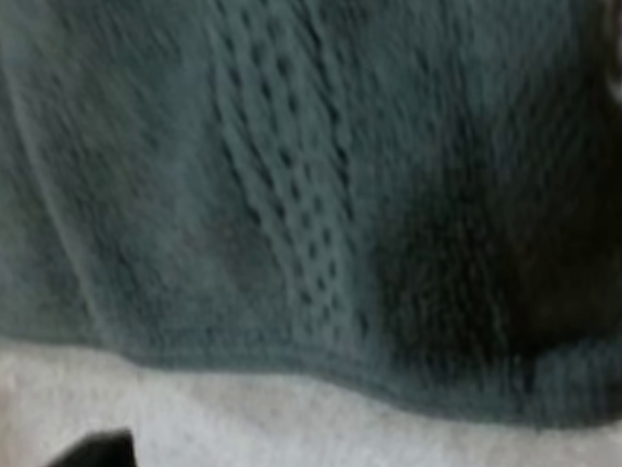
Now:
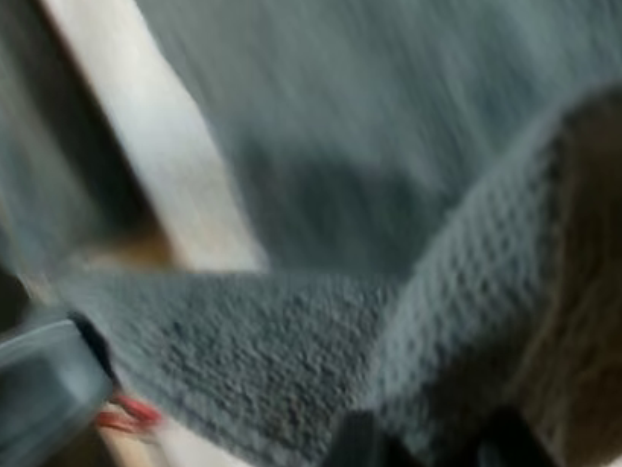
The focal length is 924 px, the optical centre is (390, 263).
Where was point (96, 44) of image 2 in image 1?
out of view
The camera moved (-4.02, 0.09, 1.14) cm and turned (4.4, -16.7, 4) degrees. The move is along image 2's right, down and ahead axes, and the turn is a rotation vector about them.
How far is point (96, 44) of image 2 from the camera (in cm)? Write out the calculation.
Match in image 1: out of view, so can't triangulate
Depth by eye ≈ 39.5 cm
